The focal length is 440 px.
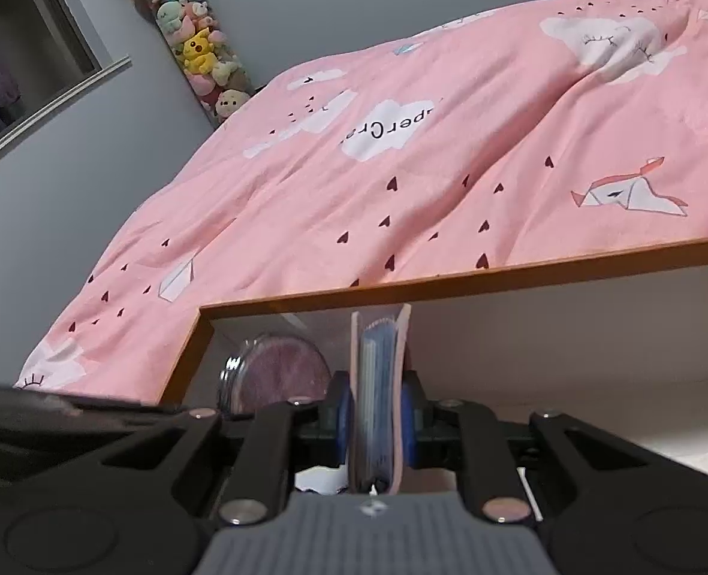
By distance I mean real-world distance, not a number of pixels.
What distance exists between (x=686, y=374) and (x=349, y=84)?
0.859 m

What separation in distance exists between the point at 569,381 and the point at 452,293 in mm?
91

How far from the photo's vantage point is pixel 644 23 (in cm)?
48.5

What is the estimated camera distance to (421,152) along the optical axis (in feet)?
1.409

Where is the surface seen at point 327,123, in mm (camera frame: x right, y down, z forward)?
(-41, -241, 632)

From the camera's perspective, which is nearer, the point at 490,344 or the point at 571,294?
the point at 571,294

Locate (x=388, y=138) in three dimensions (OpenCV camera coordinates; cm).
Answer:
(3.9, -17.3, 49.9)

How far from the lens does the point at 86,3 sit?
140.5 centimetres

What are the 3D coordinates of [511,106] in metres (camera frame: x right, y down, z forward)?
(0.168, -0.194, 0.433)

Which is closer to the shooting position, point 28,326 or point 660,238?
point 660,238

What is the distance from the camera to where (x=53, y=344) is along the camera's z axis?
500 millimetres

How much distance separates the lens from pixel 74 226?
4.563ft

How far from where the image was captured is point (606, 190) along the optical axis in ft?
1.088

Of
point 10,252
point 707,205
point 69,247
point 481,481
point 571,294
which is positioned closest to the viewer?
point 481,481

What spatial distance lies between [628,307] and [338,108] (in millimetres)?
594

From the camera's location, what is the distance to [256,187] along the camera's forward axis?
600 mm

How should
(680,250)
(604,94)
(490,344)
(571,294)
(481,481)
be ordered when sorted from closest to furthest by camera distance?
(481,481), (680,250), (571,294), (490,344), (604,94)

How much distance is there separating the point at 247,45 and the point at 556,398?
214.6 centimetres

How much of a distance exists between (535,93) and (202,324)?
1.372 feet

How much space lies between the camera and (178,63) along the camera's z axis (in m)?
1.866

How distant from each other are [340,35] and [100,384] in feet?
6.141

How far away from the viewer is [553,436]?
7.8 centimetres

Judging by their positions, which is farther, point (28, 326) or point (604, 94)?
point (28, 326)
